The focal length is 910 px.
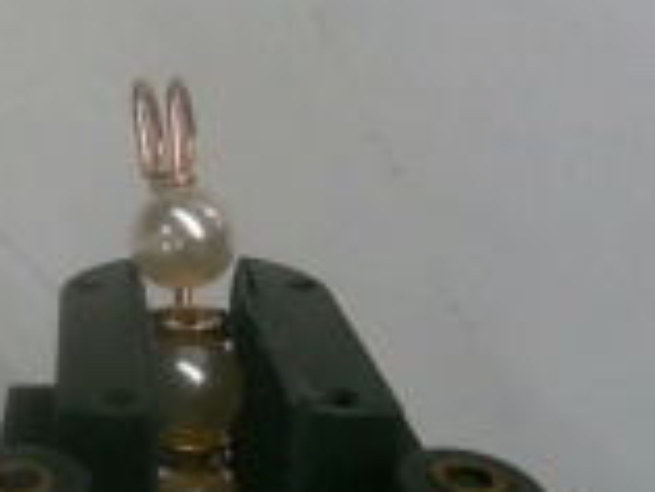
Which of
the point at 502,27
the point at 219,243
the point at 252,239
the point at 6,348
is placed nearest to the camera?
the point at 219,243

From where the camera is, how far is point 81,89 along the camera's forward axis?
18.9 centimetres

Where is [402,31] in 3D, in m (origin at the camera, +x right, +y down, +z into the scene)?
(0.015, -0.047, 0.212)

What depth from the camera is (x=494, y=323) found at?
189mm

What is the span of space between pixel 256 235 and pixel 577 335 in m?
0.07

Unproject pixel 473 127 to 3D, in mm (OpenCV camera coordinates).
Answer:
(29, -25, 206)

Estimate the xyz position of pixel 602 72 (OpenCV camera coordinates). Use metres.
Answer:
(0.057, -0.037, 0.218)

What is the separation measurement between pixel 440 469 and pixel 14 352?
11.0 cm

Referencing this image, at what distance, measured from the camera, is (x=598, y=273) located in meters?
0.20

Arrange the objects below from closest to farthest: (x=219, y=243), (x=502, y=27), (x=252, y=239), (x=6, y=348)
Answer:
(x=219, y=243), (x=6, y=348), (x=252, y=239), (x=502, y=27)

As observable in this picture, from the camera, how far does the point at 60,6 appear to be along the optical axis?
19.6 cm

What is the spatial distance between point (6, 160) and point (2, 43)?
2.9cm

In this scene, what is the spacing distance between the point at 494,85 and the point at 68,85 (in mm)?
92

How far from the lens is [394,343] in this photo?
182 millimetres

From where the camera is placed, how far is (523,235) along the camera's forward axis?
19.8 centimetres

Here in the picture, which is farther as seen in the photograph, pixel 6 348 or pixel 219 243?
pixel 6 348

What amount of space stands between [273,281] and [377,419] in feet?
0.09

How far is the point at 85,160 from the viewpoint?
0.18m

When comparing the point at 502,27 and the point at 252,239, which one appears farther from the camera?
the point at 502,27

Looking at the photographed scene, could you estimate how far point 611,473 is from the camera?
183mm

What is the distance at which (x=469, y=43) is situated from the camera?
0.21 meters

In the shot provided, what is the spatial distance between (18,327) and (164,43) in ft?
0.23

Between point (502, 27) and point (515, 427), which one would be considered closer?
point (515, 427)
